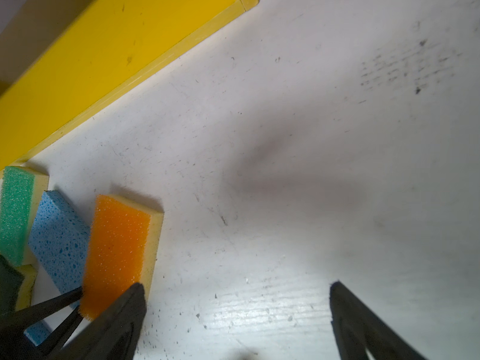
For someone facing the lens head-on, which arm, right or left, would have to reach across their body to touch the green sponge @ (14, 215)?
left

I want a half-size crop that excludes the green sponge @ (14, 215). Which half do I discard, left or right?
left

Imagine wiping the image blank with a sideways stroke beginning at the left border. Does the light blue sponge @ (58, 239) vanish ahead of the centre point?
yes

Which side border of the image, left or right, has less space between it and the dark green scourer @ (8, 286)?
left

